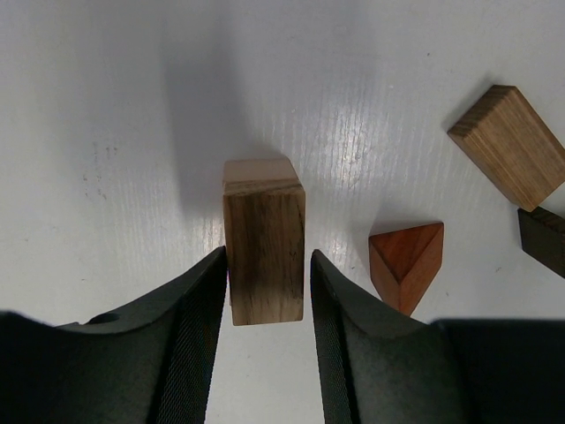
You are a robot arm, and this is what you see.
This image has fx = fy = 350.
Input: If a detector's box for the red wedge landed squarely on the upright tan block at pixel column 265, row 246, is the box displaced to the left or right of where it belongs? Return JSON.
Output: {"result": "left"}
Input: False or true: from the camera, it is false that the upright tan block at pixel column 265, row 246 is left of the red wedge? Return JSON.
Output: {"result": "false"}
